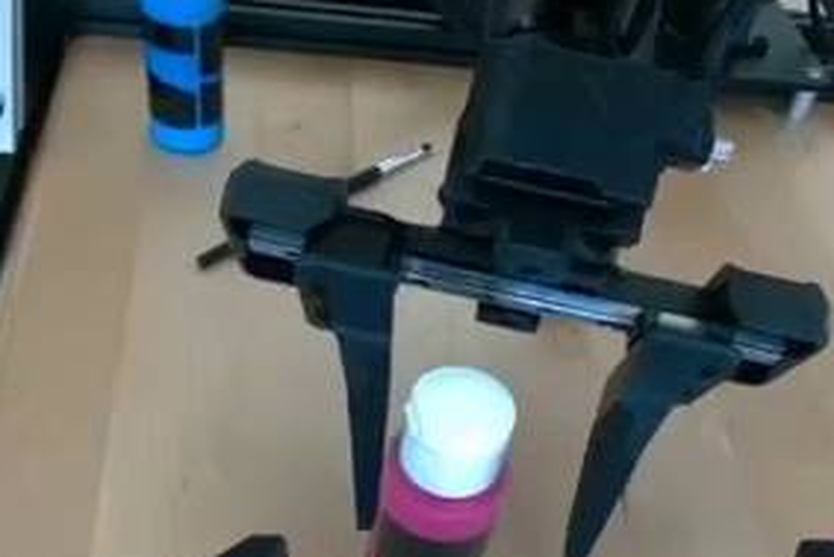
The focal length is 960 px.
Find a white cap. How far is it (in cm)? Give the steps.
Location: (461, 411)
Endpoints: (451, 497), (464, 368)
Size in the image = √((464 - 451)² + (497 - 368)²) = 130 px
Actual size ≈ 3.3 cm
Depth = focal length × actual size / size in the image = 960 × 3.3 / 130 = 24.4 cm
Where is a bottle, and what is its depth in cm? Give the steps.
Location: (443, 478)
Endpoints: (381, 498), (497, 521)
Size in the image = √((497 - 381)² + (521 - 498)²) = 118 px
Actual size ≈ 3.1 cm
Depth = focal length × actual size / size in the image = 960 × 3.1 / 118 = 25.2 cm
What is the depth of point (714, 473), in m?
0.37
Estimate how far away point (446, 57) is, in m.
0.53
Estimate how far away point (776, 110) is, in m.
0.56
